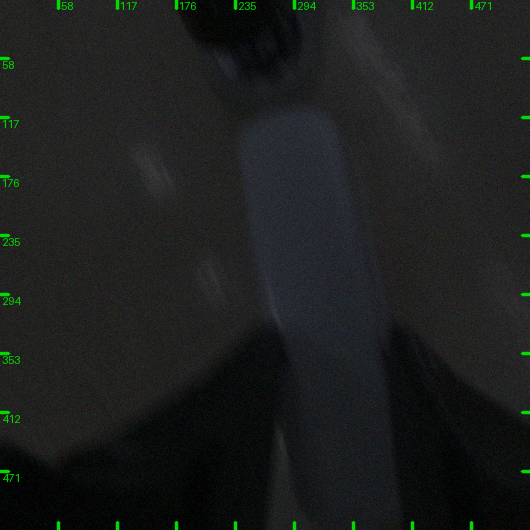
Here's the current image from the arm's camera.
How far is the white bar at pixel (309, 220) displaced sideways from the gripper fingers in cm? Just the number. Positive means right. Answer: -0.6
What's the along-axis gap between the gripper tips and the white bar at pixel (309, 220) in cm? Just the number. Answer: 2.2
